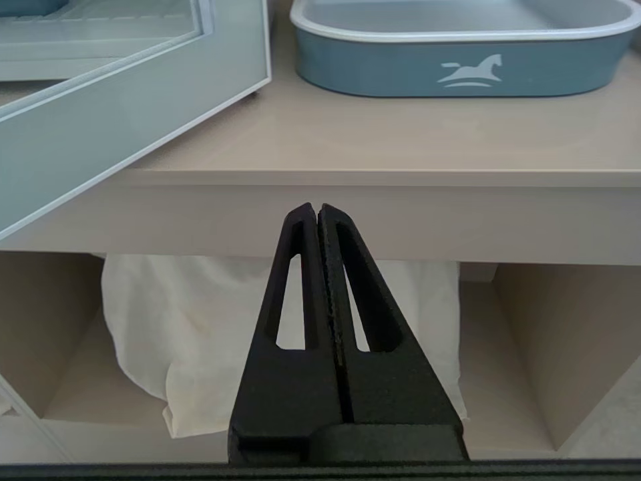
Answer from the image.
Tell me the distance from the viewpoint to the spot at pixel [415, 286].
A. 565 millimeters B. 1844 millimeters C. 1020 millimeters

A. 565 millimeters

More than 490 millimeters between the camera and the spot at pixel [116, 403]?
A. Yes B. No

A. Yes

Let me know the depth of the spot at pixel [567, 83].
A. 216 millimeters B. 847 millimeters C. 428 millimeters D. 1677 millimeters

C. 428 millimeters

